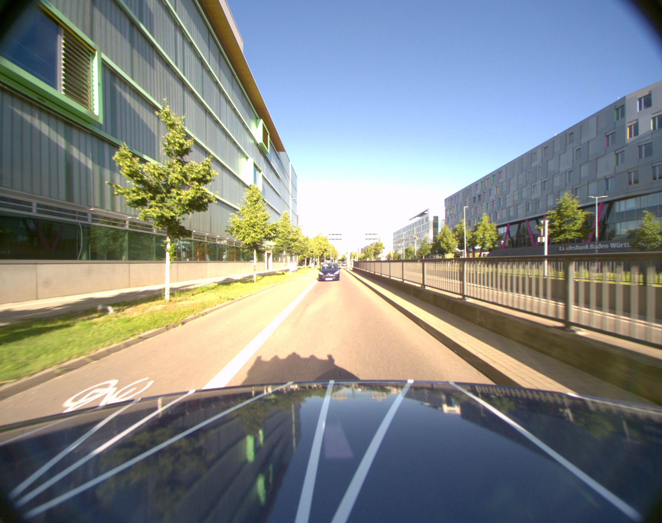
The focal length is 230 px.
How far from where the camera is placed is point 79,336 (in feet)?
16.9

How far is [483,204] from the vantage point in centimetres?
7396

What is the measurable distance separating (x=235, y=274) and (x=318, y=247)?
41.9 metres

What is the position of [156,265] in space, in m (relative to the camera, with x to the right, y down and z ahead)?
(-10.69, 0.06, 14.15)

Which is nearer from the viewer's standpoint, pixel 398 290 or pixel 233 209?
pixel 398 290

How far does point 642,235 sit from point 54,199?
50040 mm

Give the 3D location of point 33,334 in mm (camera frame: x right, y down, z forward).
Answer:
(-6683, 1578, 5193)

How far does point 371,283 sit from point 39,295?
49.5ft

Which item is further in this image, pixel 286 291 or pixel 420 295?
pixel 286 291

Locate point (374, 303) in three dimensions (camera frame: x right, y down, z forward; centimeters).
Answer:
(165, 154, 910)

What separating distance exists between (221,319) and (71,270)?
7.88 metres

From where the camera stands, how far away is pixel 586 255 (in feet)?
142

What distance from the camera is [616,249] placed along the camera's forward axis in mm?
38835

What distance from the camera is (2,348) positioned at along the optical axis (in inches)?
173

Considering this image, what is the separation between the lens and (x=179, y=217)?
8.24 metres

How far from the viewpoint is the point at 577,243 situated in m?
44.9

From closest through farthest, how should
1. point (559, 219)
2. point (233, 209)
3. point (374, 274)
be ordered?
point (374, 274)
point (233, 209)
point (559, 219)

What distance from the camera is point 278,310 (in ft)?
27.0

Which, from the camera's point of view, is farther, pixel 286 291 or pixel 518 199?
pixel 518 199

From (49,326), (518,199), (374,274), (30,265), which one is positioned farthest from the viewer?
(518,199)

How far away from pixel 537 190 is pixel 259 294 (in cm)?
6800

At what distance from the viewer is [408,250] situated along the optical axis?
6494 centimetres

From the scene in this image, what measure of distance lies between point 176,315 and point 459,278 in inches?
317
